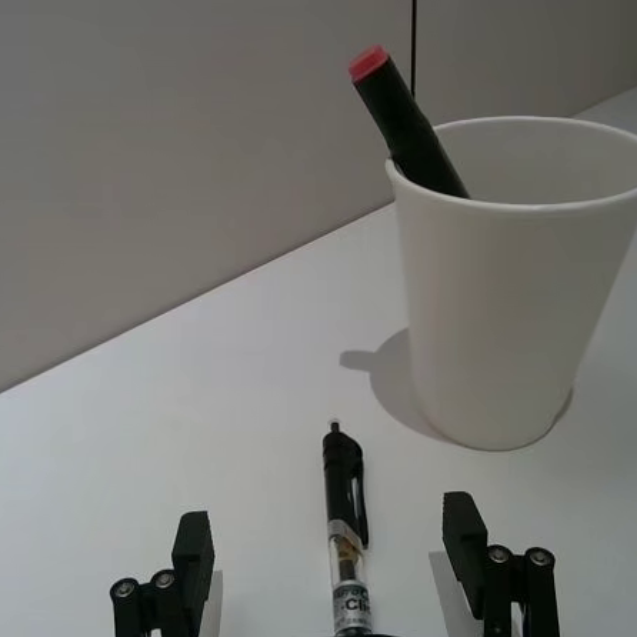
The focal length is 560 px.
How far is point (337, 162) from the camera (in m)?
0.395
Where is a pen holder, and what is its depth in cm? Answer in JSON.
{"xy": [517, 286], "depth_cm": 17.6}
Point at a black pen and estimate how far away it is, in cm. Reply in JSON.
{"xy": [344, 522], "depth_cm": 19.6}
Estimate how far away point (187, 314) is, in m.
0.333
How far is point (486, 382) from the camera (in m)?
0.209
